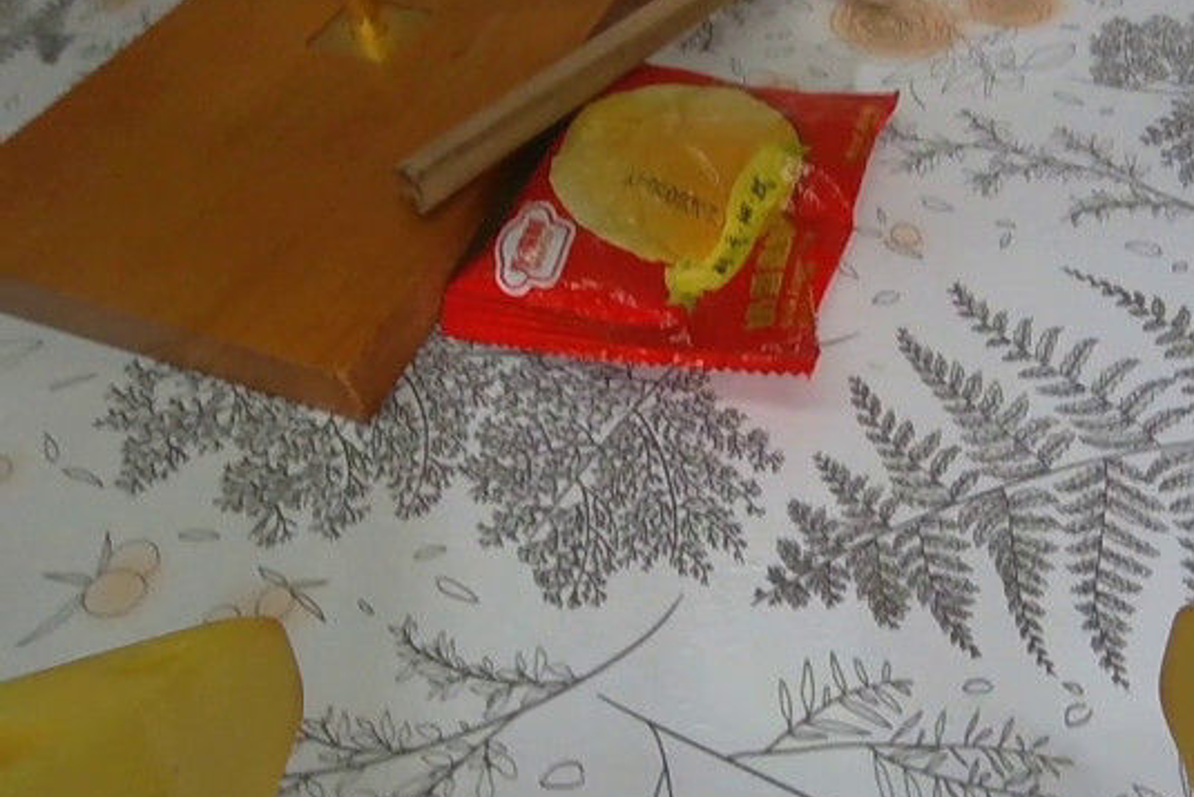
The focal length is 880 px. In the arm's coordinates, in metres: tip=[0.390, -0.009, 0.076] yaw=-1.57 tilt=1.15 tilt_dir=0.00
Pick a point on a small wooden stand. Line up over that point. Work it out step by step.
Small wooden stand: pixel (206, 213)
Spot straight below the gripper: (729, 794)
Error right in the picture ≈ -0.117 m
Error up in the picture ≈ 0.116 m
Picture right, in the arm's axes = (cos(yaw), sin(yaw)) = (cos(-1.57), sin(-1.57)) = (0.001, -1.000)
Picture up, in the arm's axes = (-sin(yaw), cos(yaw)) = (1.000, 0.001)
Move = error right × picture right + error up × picture up = -0.117 × (0.001, -1.000) + 0.116 × (1.000, 0.001) = (0.116, 0.117) m
New position = tip + move = (0.390, -0.009) + (0.116, 0.117) = (0.506, 0.108) m
Distance to move = √(0.116² + 0.117²) = 0.165 m
Lined up before moving (within 0.02 m)? 0.165 ≥ 0.02, so no
